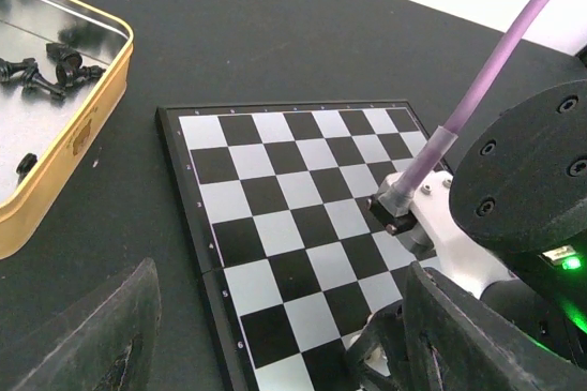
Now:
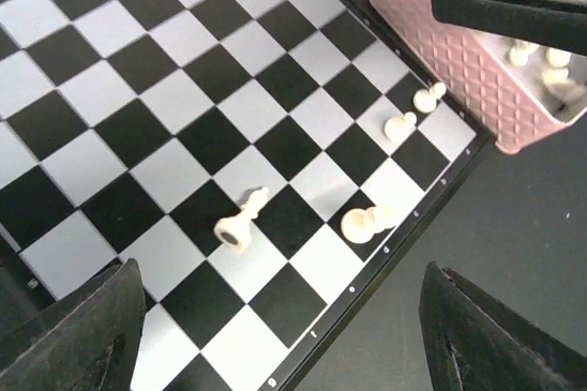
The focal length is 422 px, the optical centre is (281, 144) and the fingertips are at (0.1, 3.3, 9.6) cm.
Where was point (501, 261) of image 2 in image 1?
out of view
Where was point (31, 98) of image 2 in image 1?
[260, 174]
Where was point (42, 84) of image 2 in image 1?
[269, 168]
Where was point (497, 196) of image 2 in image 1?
out of view
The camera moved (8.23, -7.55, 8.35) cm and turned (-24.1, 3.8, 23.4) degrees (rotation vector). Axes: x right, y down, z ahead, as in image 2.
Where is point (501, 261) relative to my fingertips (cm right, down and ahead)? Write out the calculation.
Same point in image 1: out of view, so can't triangulate
Estimated depth ~ 27.9 cm
Right of the camera ~ 14.8 cm
Down from the camera ~ 7.9 cm
Offset = (right, down, depth) - fingertips = (14.8, 7.9, 27.9) - (0.1, 3.3, 9.6) = (14.7, 4.6, 18.3) cm
Between the fingers? no
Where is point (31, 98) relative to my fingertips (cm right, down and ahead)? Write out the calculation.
Same point in image 1: (260, 174)
Lens distortion: small
Without the rotation = (260, 174) rotated by (24.1, -3.8, -23.4) degrees = (207, 8)
Shift in x = 207 - 31 = 176 px
Pixels from centre = 207 - 281 = -74 px
Depth = (focal length * move right - pixels from centre * move ahead) / shift = (422 * 8.23 - (-74) * 8.35) / 176 = (3473.06 - (-617.9)) / 176 = 4090.96 / 176 = 23.2 cm
Right of the camera ~ -13.9 cm
Down from the camera ~ -2.6 cm
Offset = (right, down, depth) - fingertips = (-13.9, -2.6, 23.2) - (0.1, 3.3, 9.6) = (-14.0, -5.9, 13.6) cm
Between the fingers? no
